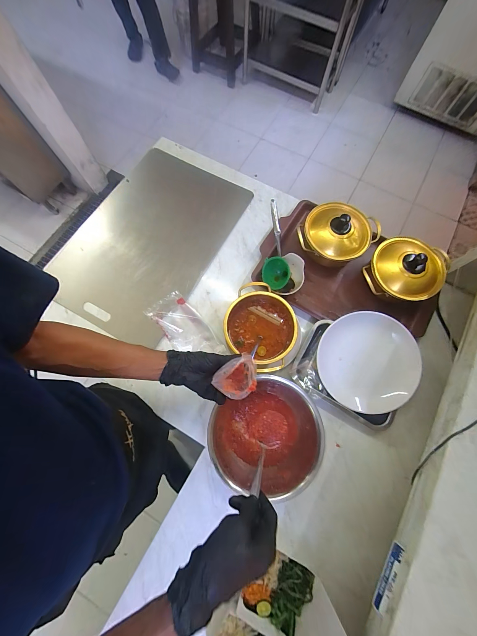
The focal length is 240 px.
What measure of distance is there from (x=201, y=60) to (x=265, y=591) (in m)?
2.706

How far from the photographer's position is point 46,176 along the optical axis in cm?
147.9

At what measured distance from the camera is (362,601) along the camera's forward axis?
456 millimetres

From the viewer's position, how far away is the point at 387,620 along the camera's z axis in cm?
33.4

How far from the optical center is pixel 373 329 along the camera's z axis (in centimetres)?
56.8

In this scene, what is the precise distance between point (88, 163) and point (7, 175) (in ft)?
1.492

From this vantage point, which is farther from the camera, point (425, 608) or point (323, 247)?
point (323, 247)

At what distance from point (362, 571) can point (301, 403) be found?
0.337 m

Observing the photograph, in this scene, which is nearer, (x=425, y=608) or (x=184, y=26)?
(x=425, y=608)

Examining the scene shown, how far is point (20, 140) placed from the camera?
51.72 inches

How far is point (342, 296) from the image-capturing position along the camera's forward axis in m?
0.660

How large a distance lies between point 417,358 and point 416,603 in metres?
0.389

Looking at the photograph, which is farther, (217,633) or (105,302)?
(105,302)

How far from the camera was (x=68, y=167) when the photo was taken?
4.683 feet

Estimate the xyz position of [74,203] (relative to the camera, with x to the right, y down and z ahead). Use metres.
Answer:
(-1.061, -0.737, 1.555)

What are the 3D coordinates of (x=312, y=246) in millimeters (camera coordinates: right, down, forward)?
(193, -188, 631)

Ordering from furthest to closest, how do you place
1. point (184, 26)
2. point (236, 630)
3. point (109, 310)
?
1. point (184, 26)
2. point (109, 310)
3. point (236, 630)

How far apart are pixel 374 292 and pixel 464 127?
78.01 inches

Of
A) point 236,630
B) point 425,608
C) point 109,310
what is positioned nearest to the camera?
point 425,608

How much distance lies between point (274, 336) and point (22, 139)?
69.60 inches

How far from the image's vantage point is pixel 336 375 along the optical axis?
592 millimetres

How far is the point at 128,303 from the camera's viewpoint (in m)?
0.674

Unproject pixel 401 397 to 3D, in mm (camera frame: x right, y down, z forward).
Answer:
(360, 176, 532)
